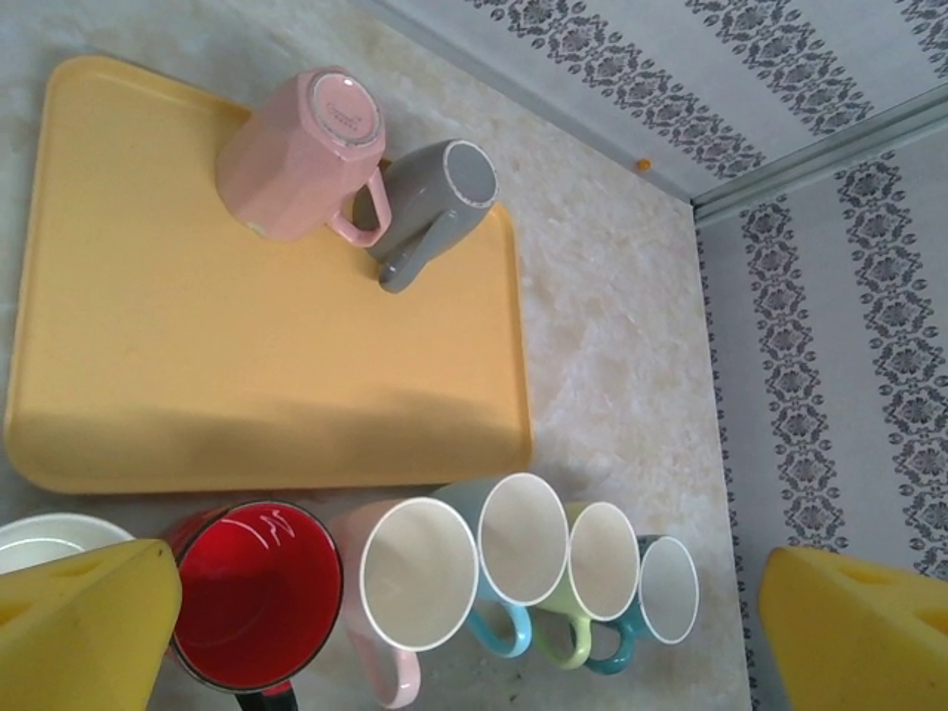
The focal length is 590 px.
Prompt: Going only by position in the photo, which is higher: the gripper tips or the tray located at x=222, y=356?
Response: the tray located at x=222, y=356

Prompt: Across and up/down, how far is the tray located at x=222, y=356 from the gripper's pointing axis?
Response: left: 160 millimeters / down: 92 millimeters

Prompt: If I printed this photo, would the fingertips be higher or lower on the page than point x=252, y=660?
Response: higher

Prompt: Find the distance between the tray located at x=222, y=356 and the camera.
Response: around 378 millimeters

